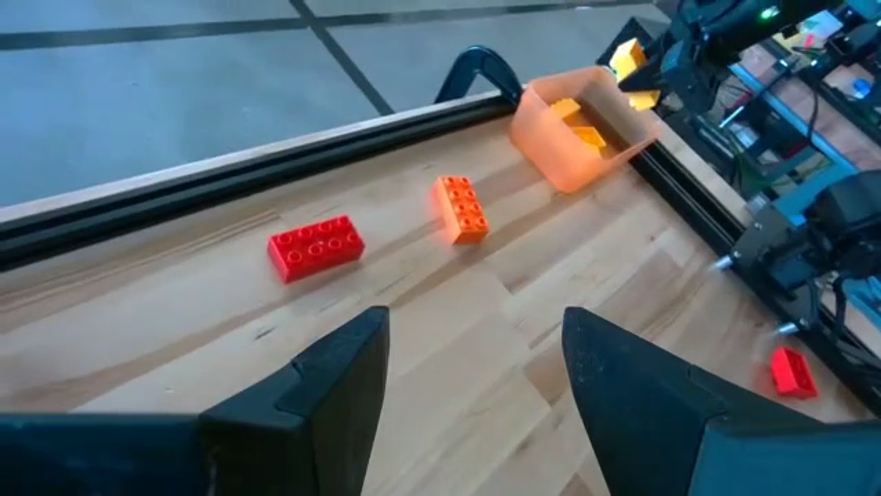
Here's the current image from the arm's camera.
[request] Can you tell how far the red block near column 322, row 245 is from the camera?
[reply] 32.9 cm.
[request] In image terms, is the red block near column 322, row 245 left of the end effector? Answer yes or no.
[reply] Yes.
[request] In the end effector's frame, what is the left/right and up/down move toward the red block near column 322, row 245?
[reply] Left by 10.0 cm and down by 5.2 cm.
